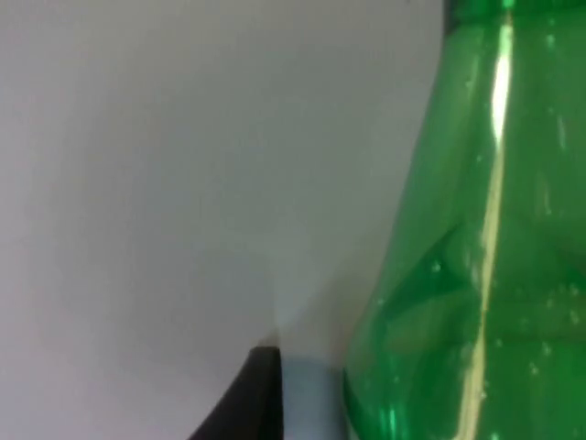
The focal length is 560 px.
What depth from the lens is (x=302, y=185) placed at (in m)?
0.11

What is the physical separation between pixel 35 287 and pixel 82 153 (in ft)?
0.09

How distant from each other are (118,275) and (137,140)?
1.04 inches

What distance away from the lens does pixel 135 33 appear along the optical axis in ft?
0.33

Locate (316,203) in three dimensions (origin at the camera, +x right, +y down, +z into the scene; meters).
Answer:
(0.004, -0.005, 0.107)

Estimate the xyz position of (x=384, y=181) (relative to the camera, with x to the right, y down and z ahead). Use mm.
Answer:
(17, -9, 107)

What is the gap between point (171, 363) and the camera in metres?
0.11

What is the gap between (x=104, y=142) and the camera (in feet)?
0.34

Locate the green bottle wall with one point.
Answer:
(477, 256)

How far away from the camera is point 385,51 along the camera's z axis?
0.10m

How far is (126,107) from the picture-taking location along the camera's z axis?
0.10m

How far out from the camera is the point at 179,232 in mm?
108

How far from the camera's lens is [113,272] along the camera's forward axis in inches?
4.31

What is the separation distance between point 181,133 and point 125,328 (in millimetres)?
40

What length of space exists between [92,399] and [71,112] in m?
0.06
